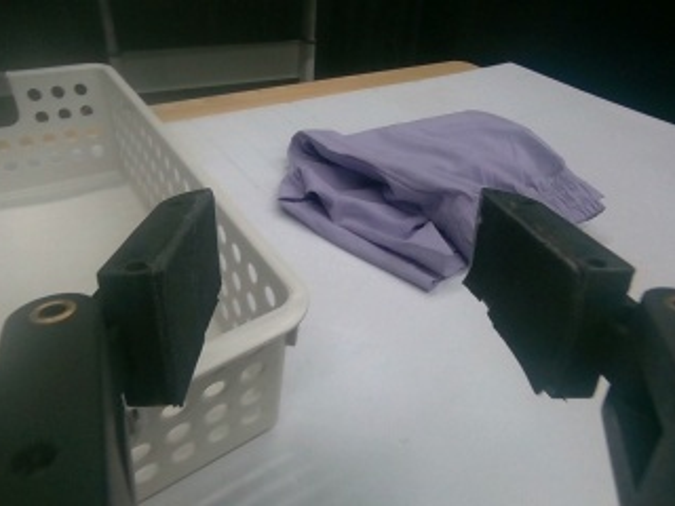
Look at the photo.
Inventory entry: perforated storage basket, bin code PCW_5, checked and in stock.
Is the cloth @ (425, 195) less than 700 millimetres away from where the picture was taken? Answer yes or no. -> yes
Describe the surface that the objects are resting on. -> They are on a table with a white covering and a light wooden edge.
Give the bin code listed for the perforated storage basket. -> The bin code is PCW_5.
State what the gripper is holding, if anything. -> The gripper is open and isn't holding anything.
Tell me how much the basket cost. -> Can't tell from the photo.
